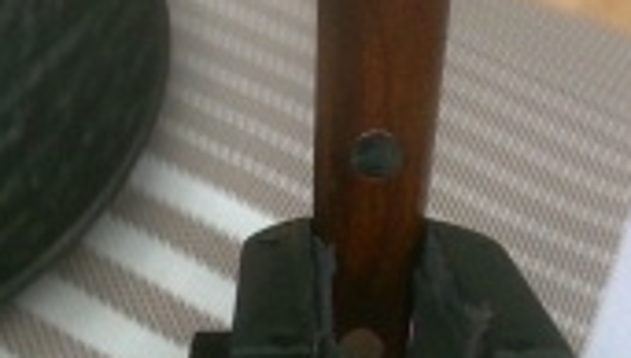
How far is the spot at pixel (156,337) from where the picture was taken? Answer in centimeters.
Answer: Somewhere near 19.5cm.
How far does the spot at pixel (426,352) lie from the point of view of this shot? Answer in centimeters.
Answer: It's roughly 8.7cm from the lens.
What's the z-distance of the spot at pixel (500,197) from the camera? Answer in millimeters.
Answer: That's 235mm.
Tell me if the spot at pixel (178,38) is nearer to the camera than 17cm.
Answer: nope
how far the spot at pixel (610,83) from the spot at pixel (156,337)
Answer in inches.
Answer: Approximately 6.9in.
